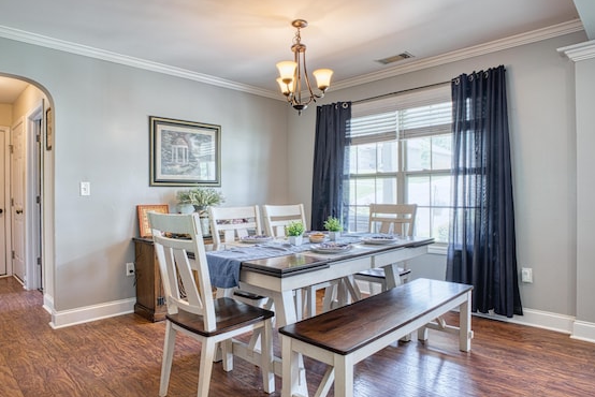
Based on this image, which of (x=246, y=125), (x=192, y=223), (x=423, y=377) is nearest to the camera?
(x=192, y=223)

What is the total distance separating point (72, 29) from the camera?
2.97 metres

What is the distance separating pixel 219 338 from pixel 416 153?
9.49 ft

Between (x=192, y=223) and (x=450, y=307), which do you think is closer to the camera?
(x=192, y=223)

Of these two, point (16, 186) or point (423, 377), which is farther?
point (16, 186)

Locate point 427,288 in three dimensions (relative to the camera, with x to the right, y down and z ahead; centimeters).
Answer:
(91, 62, 269)

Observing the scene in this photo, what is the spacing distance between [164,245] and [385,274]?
1.73 m

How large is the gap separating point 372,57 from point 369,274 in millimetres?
2057

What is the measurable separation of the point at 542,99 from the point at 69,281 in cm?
432

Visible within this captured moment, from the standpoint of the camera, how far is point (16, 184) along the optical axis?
5.00m

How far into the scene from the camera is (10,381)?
88.6 inches

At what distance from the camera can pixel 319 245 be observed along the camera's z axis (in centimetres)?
256

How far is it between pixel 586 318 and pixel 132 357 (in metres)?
3.35

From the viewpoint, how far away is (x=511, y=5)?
275 centimetres

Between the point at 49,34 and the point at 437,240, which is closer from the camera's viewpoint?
the point at 49,34

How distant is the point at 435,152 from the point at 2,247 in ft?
18.7

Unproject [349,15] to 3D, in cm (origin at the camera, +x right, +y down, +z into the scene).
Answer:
(38, -133, 280)

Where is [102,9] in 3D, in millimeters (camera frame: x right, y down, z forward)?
(-1375, -1336, 2648)

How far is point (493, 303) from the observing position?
339cm

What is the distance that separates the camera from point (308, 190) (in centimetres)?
495

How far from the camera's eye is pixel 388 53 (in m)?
3.60

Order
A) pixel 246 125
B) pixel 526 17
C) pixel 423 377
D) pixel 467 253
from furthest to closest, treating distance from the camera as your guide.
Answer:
pixel 246 125, pixel 467 253, pixel 526 17, pixel 423 377

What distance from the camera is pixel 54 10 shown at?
104 inches
